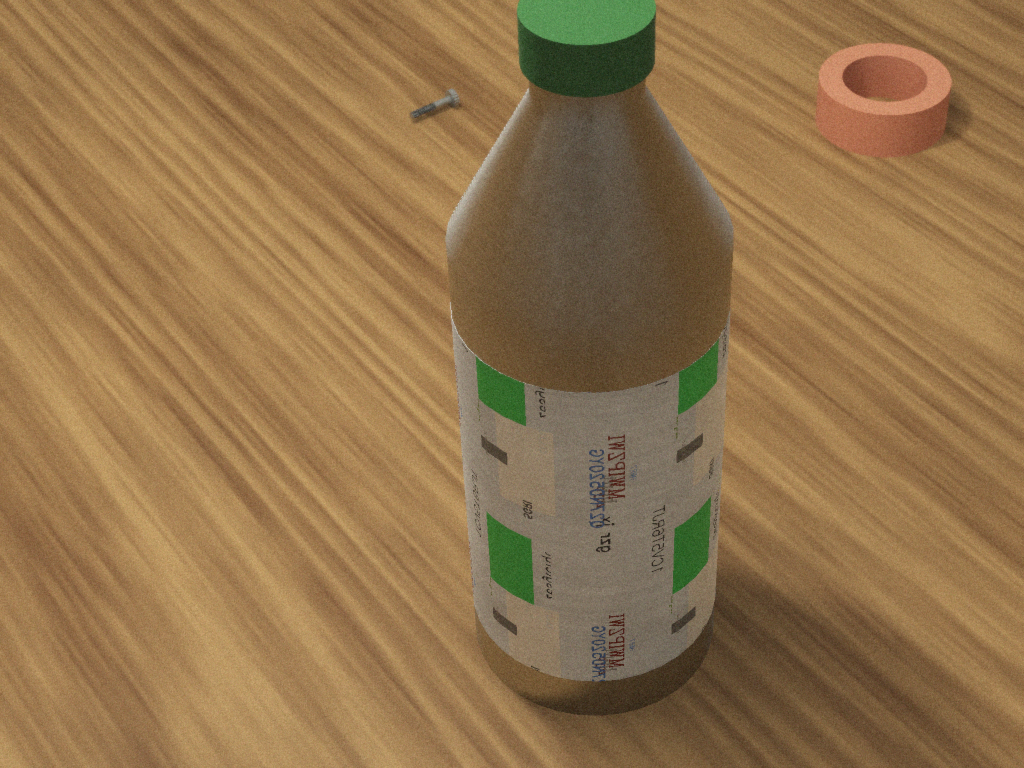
Question: Which lies at the greater depth: the bolt or the bottle?
Answer: the bolt

Question: The roll of tape — how wide is it in reality? Report lengths in mm.
Answer: approximately 48 millimetres

Question: What depth does the camera see the roll of tape at? Report lengths in mm.
Answer: approximately 688 millimetres

